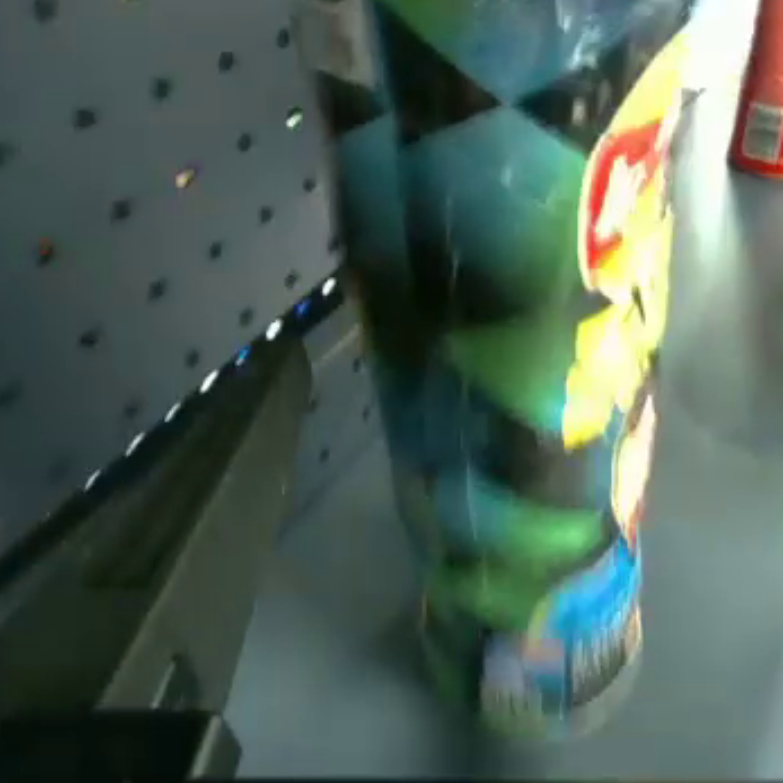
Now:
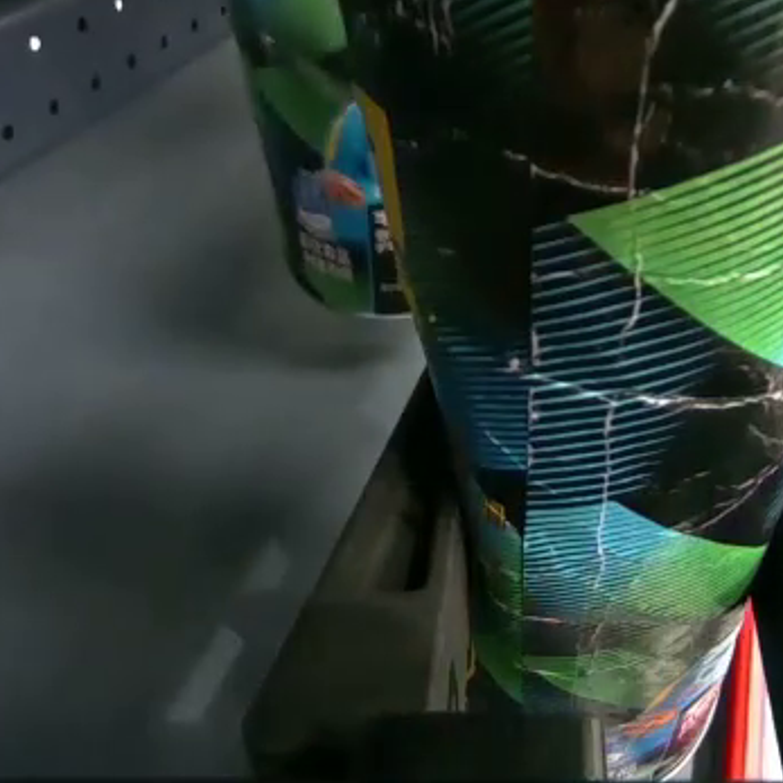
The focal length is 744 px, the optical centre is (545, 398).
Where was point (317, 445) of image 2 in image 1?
out of view
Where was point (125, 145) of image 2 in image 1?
hidden
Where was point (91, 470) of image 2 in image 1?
hidden
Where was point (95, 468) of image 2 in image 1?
hidden
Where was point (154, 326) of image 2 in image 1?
hidden
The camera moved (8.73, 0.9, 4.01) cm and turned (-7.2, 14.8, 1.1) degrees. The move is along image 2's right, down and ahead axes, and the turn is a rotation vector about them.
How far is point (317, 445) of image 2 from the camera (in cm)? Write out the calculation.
Same point in image 1: out of view, so can't triangulate
Depth ≈ 22.7 cm
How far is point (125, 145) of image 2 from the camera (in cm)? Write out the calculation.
Same point in image 1: hidden, so can't triangulate
Depth ≈ 33.9 cm
